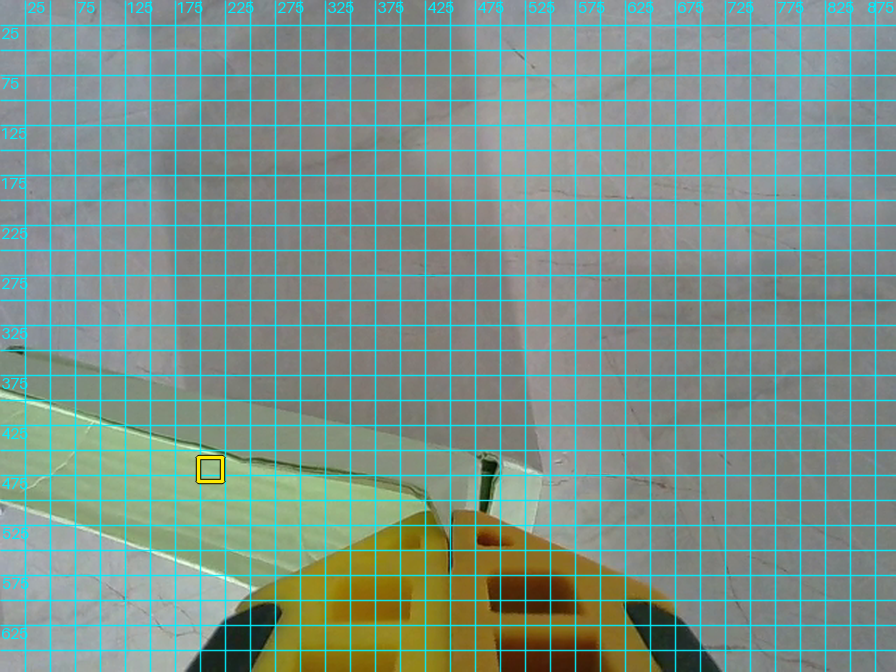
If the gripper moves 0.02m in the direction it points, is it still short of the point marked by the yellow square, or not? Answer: yes
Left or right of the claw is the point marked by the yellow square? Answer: left
